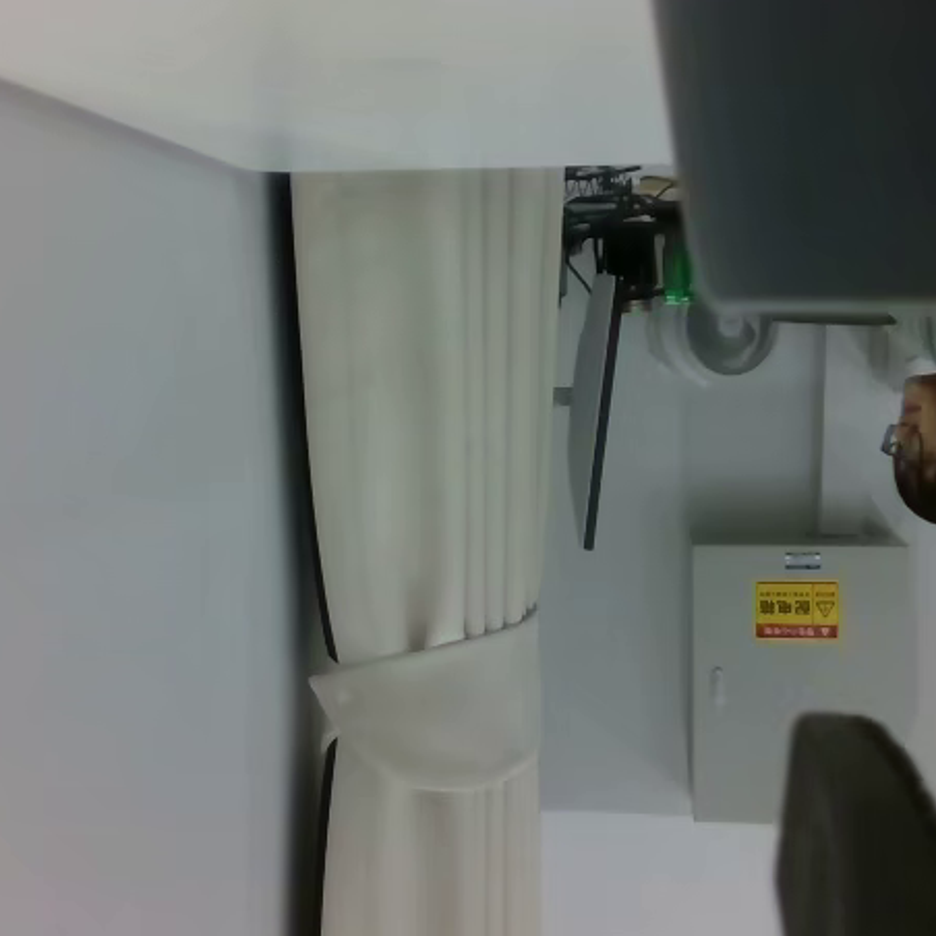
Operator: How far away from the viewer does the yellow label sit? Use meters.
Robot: 3.54
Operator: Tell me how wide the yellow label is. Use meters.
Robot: 0.23
